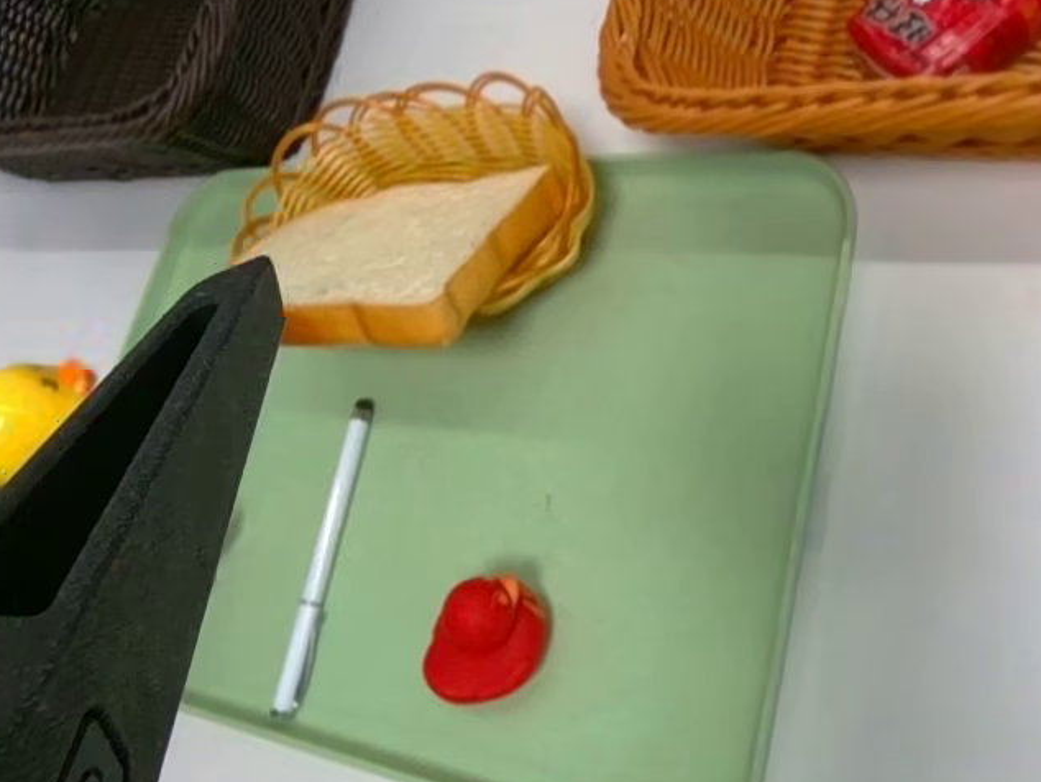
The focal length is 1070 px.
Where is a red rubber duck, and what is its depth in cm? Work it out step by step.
Position in the image: (486, 653)
Endpoints: (432, 638), (547, 638)
Size in the image = 547 - 432 = 115 px
Actual size ≈ 4.1 cm
Distance = focal length · actual size / size in the image = 1070 · 4.1 / 115 = 38.1 cm
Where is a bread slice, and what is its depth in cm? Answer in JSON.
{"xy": [391, 258], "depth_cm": 41.5}
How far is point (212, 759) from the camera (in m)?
0.45
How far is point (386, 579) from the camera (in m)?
0.45
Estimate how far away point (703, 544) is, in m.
0.39
